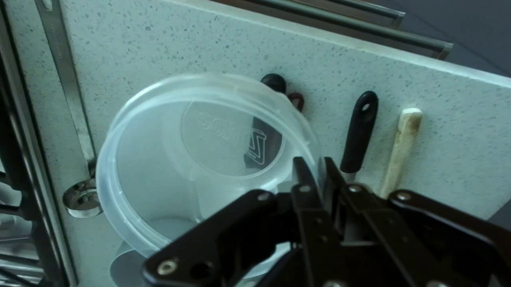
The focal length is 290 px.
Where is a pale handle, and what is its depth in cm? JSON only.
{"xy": [402, 148], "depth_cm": 35.4}
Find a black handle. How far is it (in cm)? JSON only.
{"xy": [361, 129], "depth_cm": 32.9}
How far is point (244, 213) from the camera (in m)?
0.108
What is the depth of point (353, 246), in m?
0.094
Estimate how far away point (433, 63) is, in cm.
31.7
